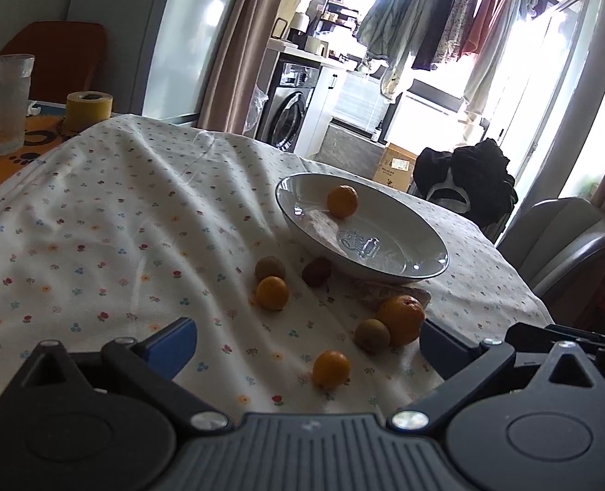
**Depth reading at the large orange seen at [401, 319]?**
Approx. 25.8 centimeters

**Tell me the distance from the viewpoint to the grey chair seen at [559, 236].**
Approx. 89.4 centimeters

**Let me know the depth of pixel [395, 74].**
Approx. 189.9 centimeters

**What's the range from the camera to pixel [94, 23]?**
Approx. 77.4 centimeters

**In this picture, how far from the camera is pixel [237, 265]?**
Approx. 28.3 centimeters

**Is pixel [208, 84] more in the foreground than pixel [488, 48]? True or false?**
True

**depth of pixel [63, 102]**
Approx. 76.0 centimeters

**From this vantage point, how far off is pixel [184, 60]?**
Approx. 95.0 centimeters

